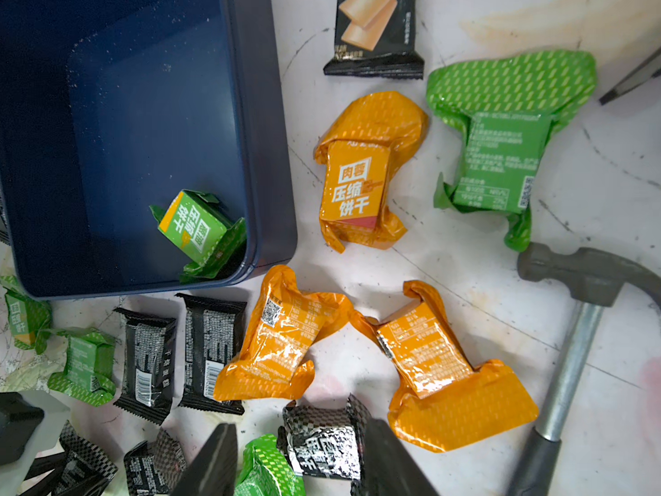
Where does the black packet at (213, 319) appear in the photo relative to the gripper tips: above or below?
The black packet at (213, 319) appears above the gripper tips in the photo.
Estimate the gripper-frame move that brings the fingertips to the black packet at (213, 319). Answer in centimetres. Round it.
The hand-frame displacement from the fingertips to the black packet at (213, 319) is 6 centimetres left, 4 centimetres down and 11 centimetres forward.
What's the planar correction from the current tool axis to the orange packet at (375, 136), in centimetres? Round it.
It's 4 centimetres right and 7 centimetres up in the gripper's frame.
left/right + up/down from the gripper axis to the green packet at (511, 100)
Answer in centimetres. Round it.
To line the gripper up with the green packet at (511, 100) in its own frame, it should move 10 centimetres right and 9 centimetres up.
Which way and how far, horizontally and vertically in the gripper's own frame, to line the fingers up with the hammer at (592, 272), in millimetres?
The alignment correction needed for the hammer at (592, 272) in the gripper's frame is 130 millimetres right and 25 millimetres up.
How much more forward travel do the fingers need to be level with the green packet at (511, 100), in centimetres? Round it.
10 centimetres along the approach axis.
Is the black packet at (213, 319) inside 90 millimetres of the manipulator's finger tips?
No.
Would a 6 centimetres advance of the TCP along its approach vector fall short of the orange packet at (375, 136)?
Yes.
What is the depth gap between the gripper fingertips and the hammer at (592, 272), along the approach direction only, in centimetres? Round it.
About 6 centimetres, forward only.
